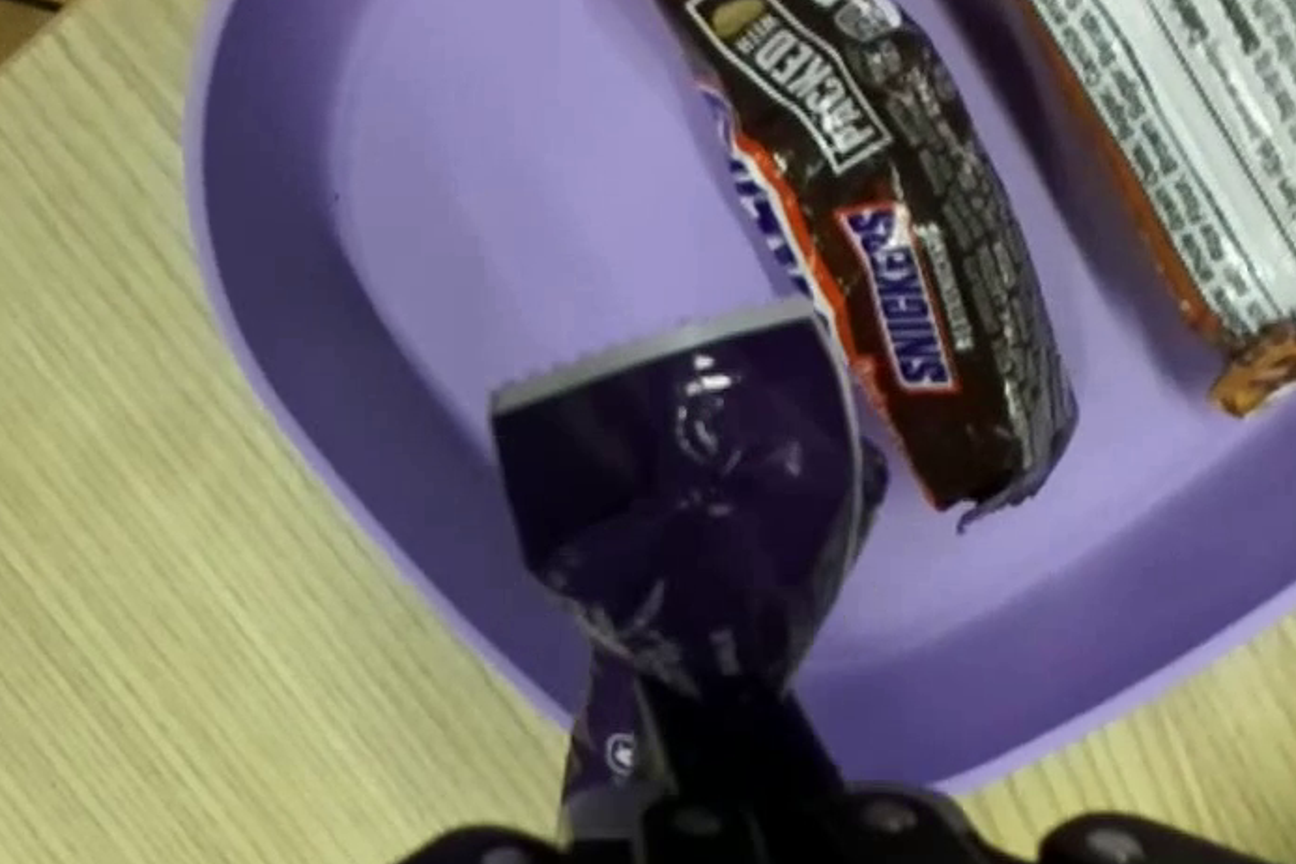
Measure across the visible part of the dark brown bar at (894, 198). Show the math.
Real span ≈ 3.4 cm
Edge pixels: (783, 250), (985, 157)
Span in pixels = √((985 - 783)² + (250 - 157)²) = 222 px
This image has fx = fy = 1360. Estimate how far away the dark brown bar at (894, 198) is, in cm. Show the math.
Depth = focal length · real span / span in pixels = 1360 · 3.4 / 222 = 20.8 cm
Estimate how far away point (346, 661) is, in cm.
28.1
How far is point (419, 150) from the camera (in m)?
0.239
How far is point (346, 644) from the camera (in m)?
0.280
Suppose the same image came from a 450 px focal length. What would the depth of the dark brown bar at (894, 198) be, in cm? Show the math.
Depth = focal length · real span / span in pixels = 450 · 3.4 / 222 = 6.9 cm
